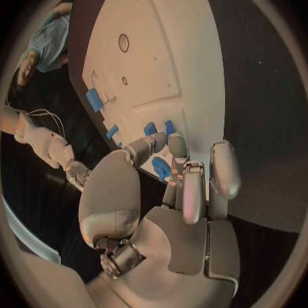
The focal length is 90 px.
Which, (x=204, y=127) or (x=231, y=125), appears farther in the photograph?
(x=204, y=127)

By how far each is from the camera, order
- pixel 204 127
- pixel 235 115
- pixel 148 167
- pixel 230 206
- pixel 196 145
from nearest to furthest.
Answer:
pixel 235 115 < pixel 204 127 < pixel 196 145 < pixel 230 206 < pixel 148 167

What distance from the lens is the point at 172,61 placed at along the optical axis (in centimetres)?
7.8

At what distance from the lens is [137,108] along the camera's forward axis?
164mm

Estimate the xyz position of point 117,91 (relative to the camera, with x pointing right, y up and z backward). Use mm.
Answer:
(-79, 107, -170)

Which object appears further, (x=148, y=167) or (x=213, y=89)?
(x=148, y=167)

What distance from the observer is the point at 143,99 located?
0.436 feet

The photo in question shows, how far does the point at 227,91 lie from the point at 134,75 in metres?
0.122

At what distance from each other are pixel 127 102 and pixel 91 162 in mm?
1219

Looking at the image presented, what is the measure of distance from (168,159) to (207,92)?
148mm

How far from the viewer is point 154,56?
0.082m

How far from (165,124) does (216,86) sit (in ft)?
0.276

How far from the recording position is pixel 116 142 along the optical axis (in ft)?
1.139

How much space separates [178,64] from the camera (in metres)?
0.079

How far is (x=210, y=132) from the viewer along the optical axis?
105mm

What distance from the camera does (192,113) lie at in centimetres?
10.5

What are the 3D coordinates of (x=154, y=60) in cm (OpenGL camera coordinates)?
(-0.1, 8.7, -8.5)

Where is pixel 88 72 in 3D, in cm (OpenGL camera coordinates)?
(-20.4, 19.9, -19.4)

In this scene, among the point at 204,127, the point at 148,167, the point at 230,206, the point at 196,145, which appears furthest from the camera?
the point at 148,167

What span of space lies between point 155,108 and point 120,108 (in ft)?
0.367

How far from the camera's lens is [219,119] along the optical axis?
87 mm

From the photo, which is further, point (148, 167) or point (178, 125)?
point (148, 167)

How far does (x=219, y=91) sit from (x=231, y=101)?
1.5cm
